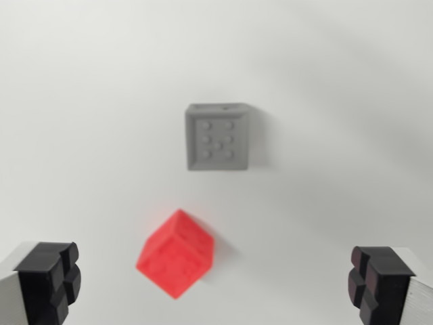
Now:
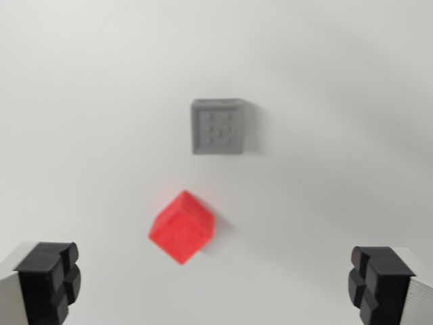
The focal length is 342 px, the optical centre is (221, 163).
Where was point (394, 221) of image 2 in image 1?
[422, 245]
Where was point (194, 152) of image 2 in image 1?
[190, 168]
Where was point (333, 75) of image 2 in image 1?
[353, 76]
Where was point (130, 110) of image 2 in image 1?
[116, 118]
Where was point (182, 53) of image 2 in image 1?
[175, 50]
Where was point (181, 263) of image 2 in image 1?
[175, 298]
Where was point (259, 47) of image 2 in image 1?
[266, 44]
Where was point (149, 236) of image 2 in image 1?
[138, 266]
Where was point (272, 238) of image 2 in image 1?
[281, 264]
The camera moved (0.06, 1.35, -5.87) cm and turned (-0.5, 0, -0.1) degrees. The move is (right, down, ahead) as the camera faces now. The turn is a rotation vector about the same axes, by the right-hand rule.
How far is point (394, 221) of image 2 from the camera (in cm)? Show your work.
Match in image 1: (422, 245)
Lens distortion: small
Without the rotation = (422, 245) rotated by (0.5, 0, 0.1) degrees = (421, 242)
Parallax in x = 421 - 394 = 27 px
Pixels from centre = 421 - 221 = 200 px
Depth = (focal length · move right - pixels from centre · move ahead) / parallax = (342 · 0.06 - 200 · (-5.87)) / 27 = (20.52 - (-1174)) / 27 = 1194.52 / 27 = 44.2 cm
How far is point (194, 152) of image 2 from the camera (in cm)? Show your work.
Match in image 1: (190, 168)
Lens distortion: small
Without the rotation = (190, 168) rotated by (0.5, 0, 0.1) degrees = (190, 165)
Parallax in y = 165 - 152 = 13 px
Pixels from centre = 165 - 163 = 2 px
Depth = (focal length · move down - pixels from centre · move ahead) / parallax = (342 · 1.35 - 2 · (-5.87)) / 13 = (461.7 - (-11.74)) / 13 = 473.44 / 13 = 36.4 cm
